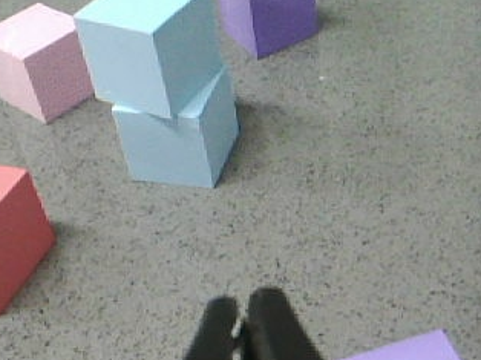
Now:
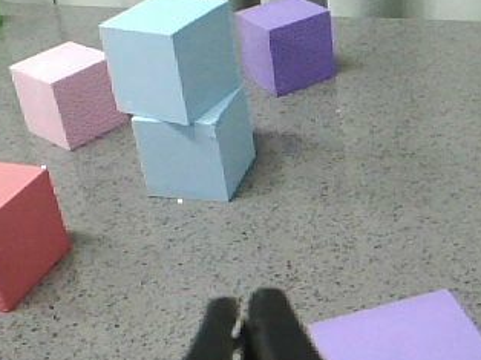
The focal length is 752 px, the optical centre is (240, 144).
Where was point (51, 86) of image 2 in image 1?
[23, 62]
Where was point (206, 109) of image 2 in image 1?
[189, 98]
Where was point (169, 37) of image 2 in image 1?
[149, 35]
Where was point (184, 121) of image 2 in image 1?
[167, 115]
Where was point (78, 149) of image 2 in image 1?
[55, 121]
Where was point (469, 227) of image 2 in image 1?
[455, 220]
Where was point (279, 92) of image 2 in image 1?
[260, 54]
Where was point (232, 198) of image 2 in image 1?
[216, 184]
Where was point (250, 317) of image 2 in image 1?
on the gripper
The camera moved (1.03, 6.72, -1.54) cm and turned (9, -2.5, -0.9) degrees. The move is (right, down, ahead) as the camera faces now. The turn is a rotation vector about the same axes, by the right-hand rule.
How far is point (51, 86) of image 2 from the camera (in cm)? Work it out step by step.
Match in image 1: (23, 62)
Lens distortion: small
Without the rotation = (23, 62) rotated by (-9, 2.5, 0.9) degrees = (60, 178)
Disparity in y = 178 - 86 = 92 px
Pixels from centre = 178 - 144 = 34 px
Depth = (focal length * move down - pixels from centre * move ahead) / disparity = (752 * 6.72 - 34 * (-1.54)) / 92 = (5053.44 - (-52.36)) / 92 = 5105.8 / 92 = 55.5 cm
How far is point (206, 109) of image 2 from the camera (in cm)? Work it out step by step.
Match in image 1: (189, 98)
Lens distortion: small
Without the rotation = (189, 98) rotated by (-9, 2.5, 0.9) degrees = (222, 216)
Disparity in y = 216 - 109 = 107 px
Pixels from centre = 216 - 144 = 72 px
Depth = (focal length * move down - pixels from centre * move ahead) / disparity = (752 * 6.72 - 72 * (-1.54)) / 107 = (5053.44 - (-110.88)) / 107 = 5164.32 / 107 = 48.3 cm
